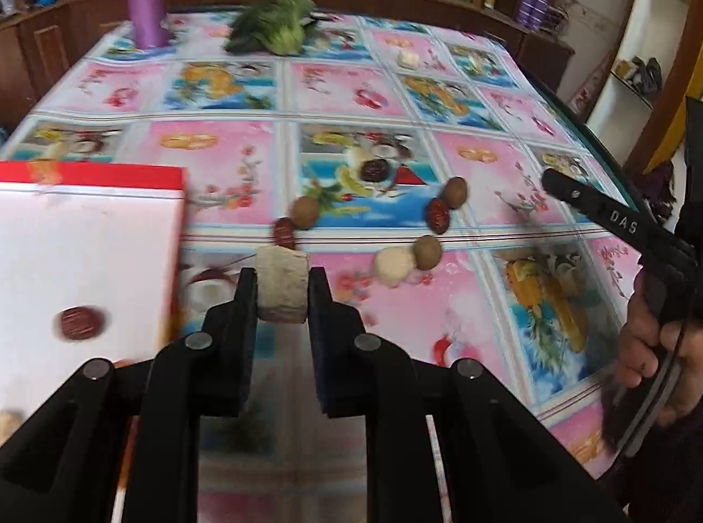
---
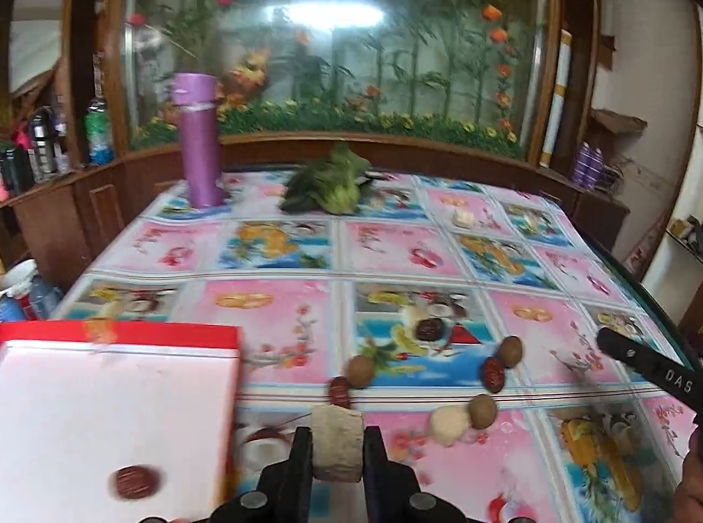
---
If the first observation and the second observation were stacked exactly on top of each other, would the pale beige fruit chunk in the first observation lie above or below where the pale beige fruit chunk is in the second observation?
Above.
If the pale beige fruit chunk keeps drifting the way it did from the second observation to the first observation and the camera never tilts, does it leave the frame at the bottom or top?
Top.
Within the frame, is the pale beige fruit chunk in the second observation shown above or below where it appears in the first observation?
Below.
